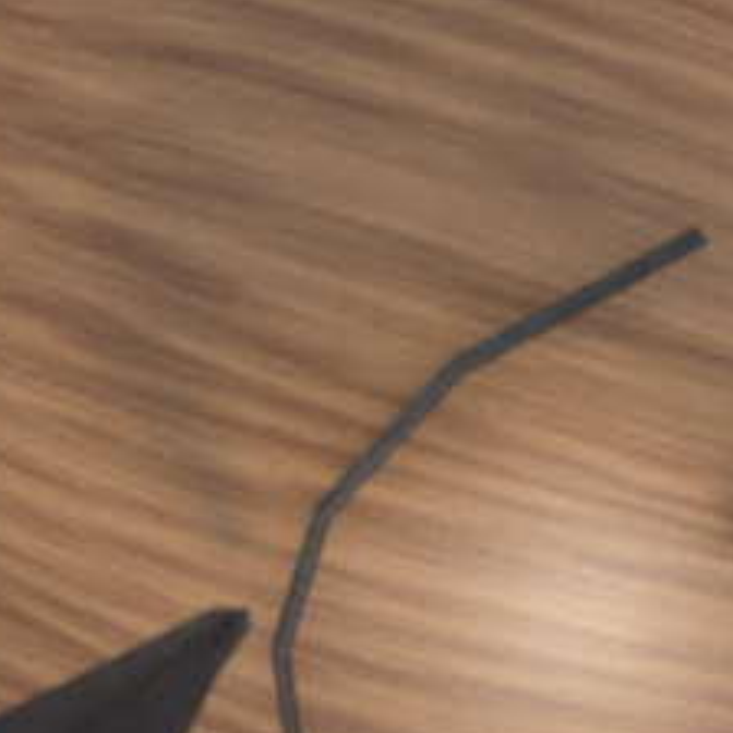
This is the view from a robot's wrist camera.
[request] Find the distance between the point at (286, 705) and the camera. Answer in centimetres.
[reply] Its depth is about 13.8 centimetres.
[request] How far away does the point at (400, 708) sit from the point where this was shot? Answer in centimetres.
[reply] Depth: 13.8 centimetres.
[request] Tell me how far into the scene the point at (305, 96) sits, measured from the camera. Answer in centimetres.
[reply] About 12.5 centimetres.
[request] I want to know how far the point at (597, 125) is from the point at (574, 482). Answer in centimetres.
[reply] ~6.1 centimetres
[request] What's the as-the-crow-flies distance from the point at (400, 708) to the point at (705, 417)? Answer in centimetres.
[reply] About 8.0 centimetres apart.
[request] What depth does the camera see the point at (633, 715) at? Answer in centimetres.
[reply] It's roughly 13.0 centimetres from the lens.
[request] Please report the distance between the lens and the point at (574, 482). Answer in centimetres.
[reply] The point at (574, 482) sits about 12.6 centimetres away.
